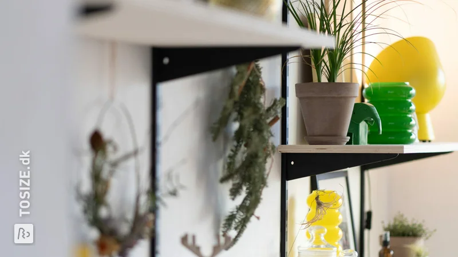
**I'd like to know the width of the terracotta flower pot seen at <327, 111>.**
0.14 meters

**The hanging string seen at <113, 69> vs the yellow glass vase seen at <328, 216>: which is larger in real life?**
the yellow glass vase

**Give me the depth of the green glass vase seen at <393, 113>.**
2.34 meters

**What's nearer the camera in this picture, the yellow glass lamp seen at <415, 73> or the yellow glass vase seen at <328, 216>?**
the yellow glass vase

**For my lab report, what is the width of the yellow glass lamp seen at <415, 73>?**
0.22 meters

